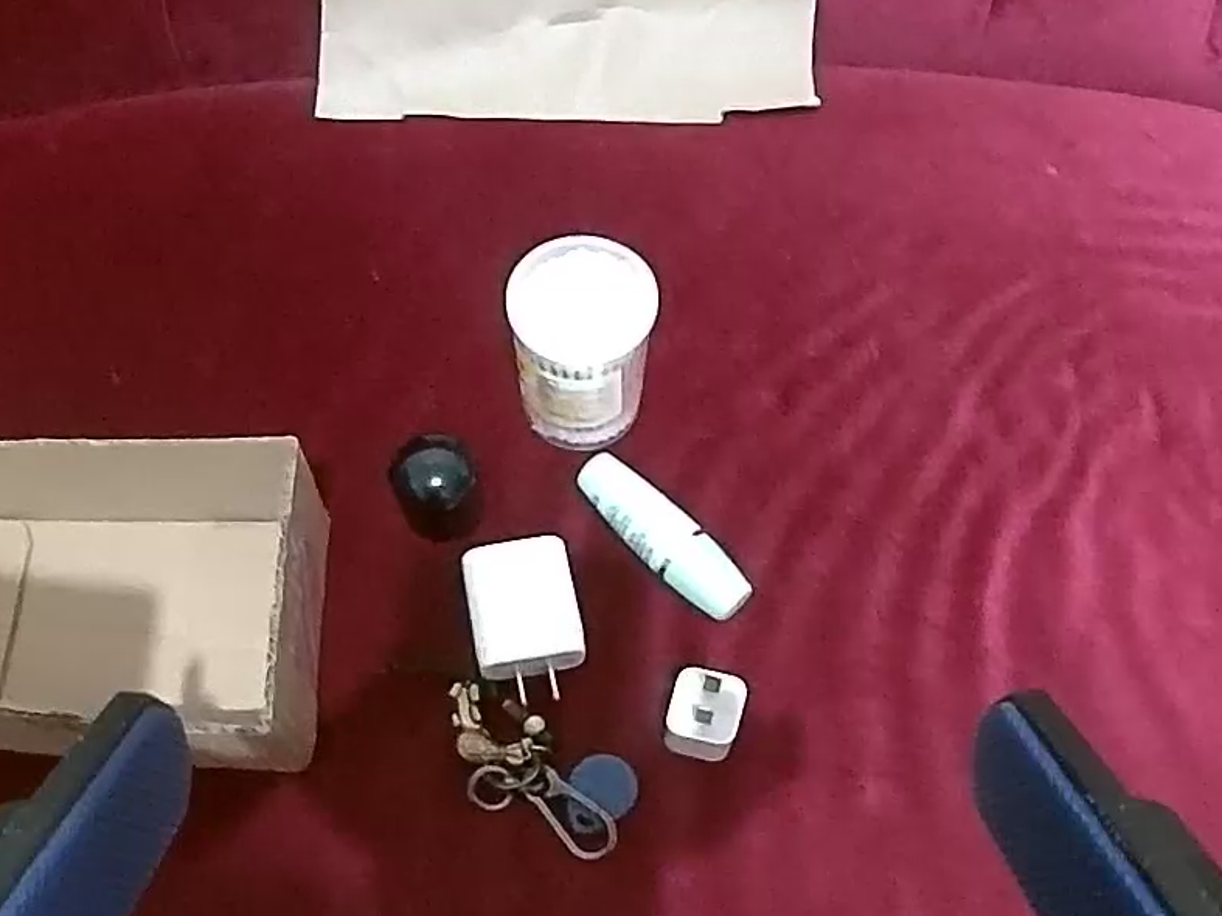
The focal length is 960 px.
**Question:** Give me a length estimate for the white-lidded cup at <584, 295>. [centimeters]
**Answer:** approximately 9.3 cm

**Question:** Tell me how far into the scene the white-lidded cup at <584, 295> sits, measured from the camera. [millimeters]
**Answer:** approximately 380 mm

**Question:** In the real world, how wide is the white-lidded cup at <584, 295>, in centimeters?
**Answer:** approximately 5.3 cm

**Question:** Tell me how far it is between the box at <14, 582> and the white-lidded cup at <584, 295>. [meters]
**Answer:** approximately 0.293 m

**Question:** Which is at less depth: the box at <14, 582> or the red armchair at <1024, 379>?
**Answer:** the box

